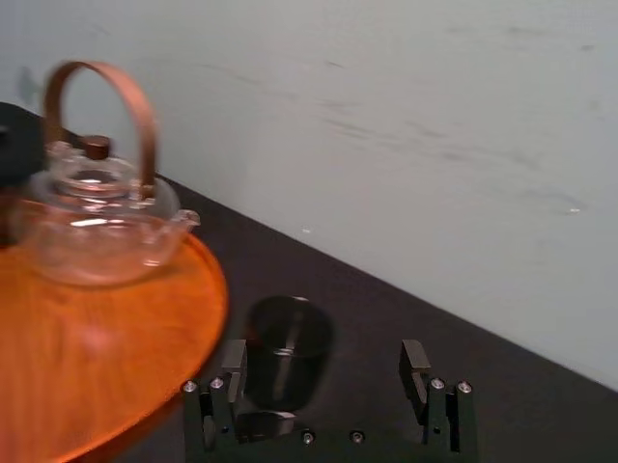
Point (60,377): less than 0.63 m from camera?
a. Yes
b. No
a
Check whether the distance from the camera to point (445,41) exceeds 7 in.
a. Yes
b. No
a
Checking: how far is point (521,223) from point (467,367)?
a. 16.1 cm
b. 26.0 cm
a
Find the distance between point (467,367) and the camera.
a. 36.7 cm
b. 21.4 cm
a
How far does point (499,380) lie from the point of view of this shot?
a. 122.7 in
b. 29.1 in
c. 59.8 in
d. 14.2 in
d
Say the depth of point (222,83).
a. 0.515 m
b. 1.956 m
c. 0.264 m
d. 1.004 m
a
